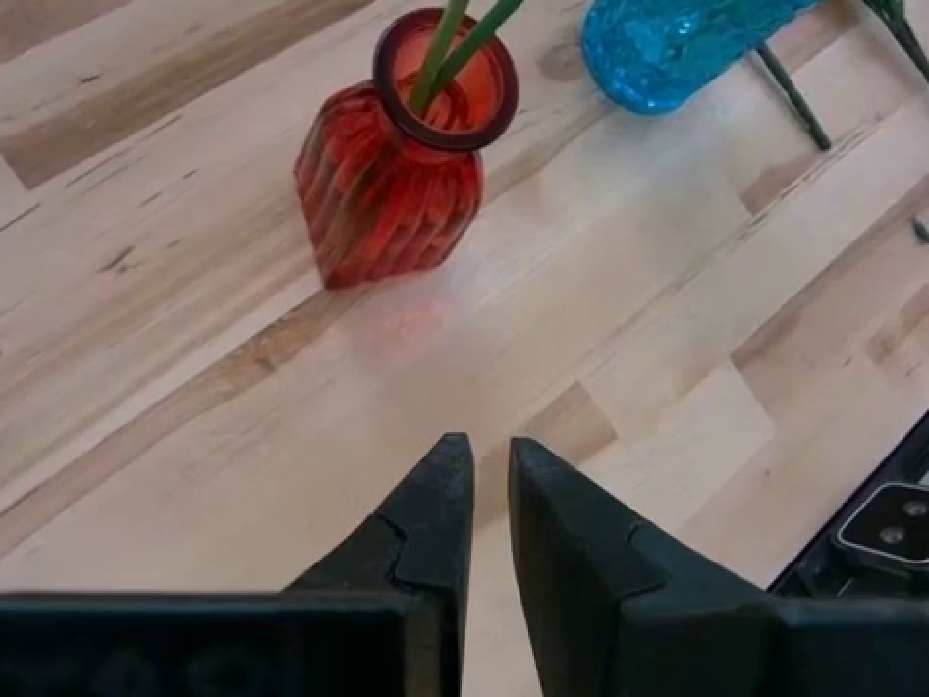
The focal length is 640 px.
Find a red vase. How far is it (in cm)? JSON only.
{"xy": [387, 167], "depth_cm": 17.7}
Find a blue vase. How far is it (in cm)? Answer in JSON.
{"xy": [662, 46], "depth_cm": 25.7}
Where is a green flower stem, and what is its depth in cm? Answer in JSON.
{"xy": [437, 42], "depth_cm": 15.8}
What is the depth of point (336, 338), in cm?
25.2
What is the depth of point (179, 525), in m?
0.231
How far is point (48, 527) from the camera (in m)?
0.219
